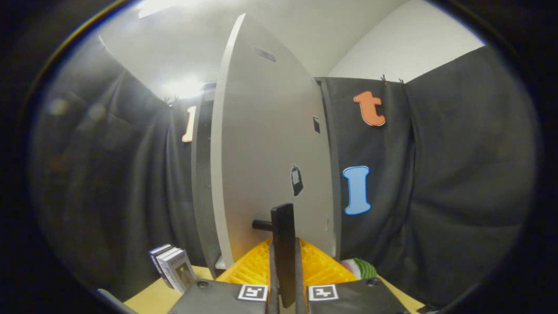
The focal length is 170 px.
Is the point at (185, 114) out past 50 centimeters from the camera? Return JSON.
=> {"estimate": true}
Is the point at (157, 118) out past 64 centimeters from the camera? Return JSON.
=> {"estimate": true}
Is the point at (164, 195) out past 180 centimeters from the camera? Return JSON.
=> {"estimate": false}
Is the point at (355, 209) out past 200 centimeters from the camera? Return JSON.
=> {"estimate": false}
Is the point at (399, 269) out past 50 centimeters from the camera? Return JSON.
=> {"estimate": true}
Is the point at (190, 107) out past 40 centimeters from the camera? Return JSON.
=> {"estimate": true}
